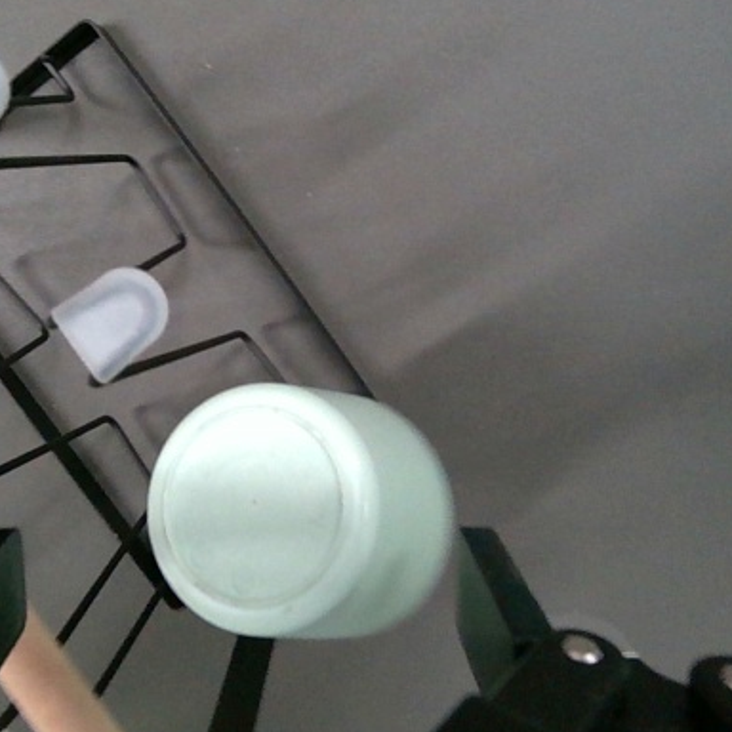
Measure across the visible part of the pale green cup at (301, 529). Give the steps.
Actual size: about 5.4 cm
Edge pixels: (301, 387), (301, 637)
Size in the image = 637 - 387 = 250 px
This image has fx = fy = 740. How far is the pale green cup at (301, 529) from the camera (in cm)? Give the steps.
Depth = focal length * actual size / size in the image = 740 * 5.4 / 250 = 16.0 cm
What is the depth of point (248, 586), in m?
0.16
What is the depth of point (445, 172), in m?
0.30
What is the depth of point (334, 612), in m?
0.16
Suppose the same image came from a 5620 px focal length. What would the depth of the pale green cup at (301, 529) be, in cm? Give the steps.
Depth = focal length * actual size / size in the image = 5620 * 5.4 / 250 = 121.4 cm
